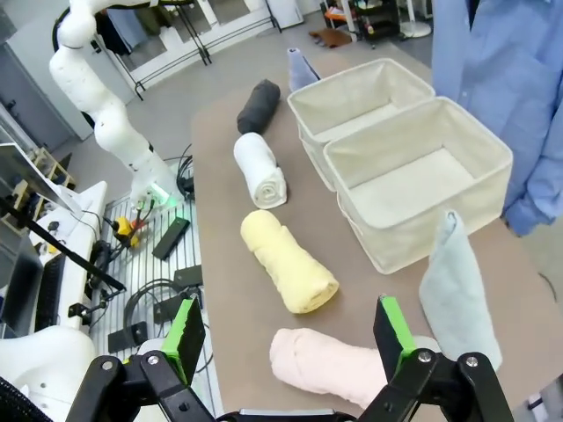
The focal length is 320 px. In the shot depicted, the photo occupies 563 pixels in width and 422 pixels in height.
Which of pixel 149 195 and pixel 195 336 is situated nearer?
pixel 195 336

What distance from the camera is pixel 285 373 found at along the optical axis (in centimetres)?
43.5

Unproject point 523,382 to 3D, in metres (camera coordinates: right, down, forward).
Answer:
(0.372, 0.254, 0.344)

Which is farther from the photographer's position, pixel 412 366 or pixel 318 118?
pixel 318 118

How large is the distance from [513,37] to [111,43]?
4346 mm

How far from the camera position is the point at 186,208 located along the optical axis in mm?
1036

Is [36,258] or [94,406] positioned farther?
[36,258]

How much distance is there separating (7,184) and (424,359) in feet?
12.711

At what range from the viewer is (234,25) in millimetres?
3703

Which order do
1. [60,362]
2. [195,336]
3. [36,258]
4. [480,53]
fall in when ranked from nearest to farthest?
[195,336]
[60,362]
[480,53]
[36,258]

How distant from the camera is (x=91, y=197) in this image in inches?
47.41

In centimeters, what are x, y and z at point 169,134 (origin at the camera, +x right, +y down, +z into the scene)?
(-111.1, -82.1, 292.4)

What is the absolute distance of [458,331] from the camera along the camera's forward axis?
0.373 m

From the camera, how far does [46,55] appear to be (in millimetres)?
2888

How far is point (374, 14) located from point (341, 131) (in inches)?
100.64

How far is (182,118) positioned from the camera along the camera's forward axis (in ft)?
9.982

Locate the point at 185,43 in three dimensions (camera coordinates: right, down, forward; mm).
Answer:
(-1306, -2344, 3695)

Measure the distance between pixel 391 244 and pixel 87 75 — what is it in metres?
0.879

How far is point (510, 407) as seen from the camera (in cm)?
33.1

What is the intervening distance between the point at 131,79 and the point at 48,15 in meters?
1.578

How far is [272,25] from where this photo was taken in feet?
12.511

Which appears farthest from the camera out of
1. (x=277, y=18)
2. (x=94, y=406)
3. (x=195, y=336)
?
(x=277, y=18)

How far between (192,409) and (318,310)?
48.8cm
